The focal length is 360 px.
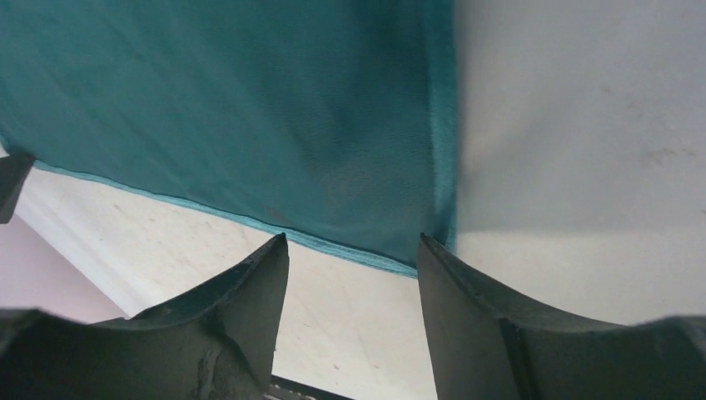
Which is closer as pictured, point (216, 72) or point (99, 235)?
point (216, 72)

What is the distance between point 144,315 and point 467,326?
0.07 m

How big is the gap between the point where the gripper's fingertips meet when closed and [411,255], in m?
0.03

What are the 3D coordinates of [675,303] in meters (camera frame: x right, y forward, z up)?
(0.106, 0.118, -0.034)

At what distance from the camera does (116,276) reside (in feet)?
1.80

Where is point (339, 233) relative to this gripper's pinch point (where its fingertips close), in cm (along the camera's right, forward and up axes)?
(-0.7, 3.5, 0.0)

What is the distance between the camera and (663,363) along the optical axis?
1.40 inches

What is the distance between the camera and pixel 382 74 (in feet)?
0.39

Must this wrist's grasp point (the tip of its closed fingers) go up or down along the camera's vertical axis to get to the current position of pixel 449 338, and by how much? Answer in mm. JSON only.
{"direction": "down", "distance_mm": 21}

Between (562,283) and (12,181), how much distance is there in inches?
19.30

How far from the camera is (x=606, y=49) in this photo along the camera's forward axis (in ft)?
0.28

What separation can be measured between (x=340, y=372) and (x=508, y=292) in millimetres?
270

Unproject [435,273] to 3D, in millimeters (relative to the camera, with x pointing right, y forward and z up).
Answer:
(25, 114, -23)

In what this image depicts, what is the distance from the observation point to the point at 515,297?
0.09 metres

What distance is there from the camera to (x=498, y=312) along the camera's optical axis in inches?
2.89

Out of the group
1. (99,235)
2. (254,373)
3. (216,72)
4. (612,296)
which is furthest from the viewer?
(99,235)

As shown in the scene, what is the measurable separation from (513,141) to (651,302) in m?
0.08

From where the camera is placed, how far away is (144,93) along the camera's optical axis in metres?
0.19

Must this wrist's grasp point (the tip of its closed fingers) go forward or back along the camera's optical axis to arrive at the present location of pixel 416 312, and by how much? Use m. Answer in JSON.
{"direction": "forward", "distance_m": 0.049}

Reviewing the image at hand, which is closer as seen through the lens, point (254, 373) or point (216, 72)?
point (254, 373)

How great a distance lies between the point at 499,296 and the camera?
0.278 ft

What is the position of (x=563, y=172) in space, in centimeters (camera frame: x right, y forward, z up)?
(6.3, 10.9, 0.8)

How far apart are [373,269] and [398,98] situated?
10.1 centimetres

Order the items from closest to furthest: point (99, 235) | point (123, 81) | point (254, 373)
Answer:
point (254, 373) → point (123, 81) → point (99, 235)

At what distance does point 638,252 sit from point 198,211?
0.814 feet

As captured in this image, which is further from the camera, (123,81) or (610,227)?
(123,81)

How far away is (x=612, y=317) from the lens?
0.439 ft
